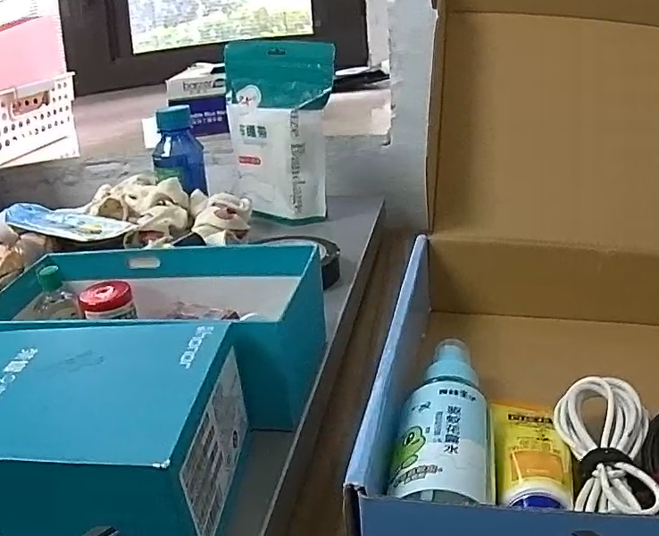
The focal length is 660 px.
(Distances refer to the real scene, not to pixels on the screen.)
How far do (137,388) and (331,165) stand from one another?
425mm

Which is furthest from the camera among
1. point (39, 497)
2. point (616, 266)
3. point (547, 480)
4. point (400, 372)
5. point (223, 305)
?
point (616, 266)

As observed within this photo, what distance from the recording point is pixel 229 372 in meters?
0.245

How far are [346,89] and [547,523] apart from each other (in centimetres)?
86.4

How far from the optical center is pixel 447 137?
46.6 cm

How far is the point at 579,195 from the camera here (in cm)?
42.3

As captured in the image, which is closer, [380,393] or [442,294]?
[380,393]

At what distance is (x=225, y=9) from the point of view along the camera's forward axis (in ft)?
4.958

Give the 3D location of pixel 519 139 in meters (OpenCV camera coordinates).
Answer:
(0.134, -0.094, 0.456)

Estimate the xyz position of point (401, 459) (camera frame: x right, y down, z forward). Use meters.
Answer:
(0.027, 0.073, 0.244)

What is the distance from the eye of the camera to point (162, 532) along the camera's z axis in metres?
0.185

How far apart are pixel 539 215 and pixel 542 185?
0.026 meters

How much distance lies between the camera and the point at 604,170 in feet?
1.415

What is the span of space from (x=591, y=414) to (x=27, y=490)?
24.5 cm

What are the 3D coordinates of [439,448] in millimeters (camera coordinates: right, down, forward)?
(41, 66, 236)

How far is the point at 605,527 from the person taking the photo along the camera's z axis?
0.187 m

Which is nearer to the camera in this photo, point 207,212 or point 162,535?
point 162,535

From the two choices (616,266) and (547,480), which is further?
(616,266)

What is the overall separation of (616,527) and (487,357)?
0.655 feet

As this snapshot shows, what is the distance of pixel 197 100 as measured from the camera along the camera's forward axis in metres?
0.654

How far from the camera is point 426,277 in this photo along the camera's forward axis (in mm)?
414

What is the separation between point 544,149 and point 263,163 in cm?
21.8

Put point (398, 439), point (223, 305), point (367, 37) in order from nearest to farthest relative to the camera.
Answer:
point (398, 439)
point (223, 305)
point (367, 37)
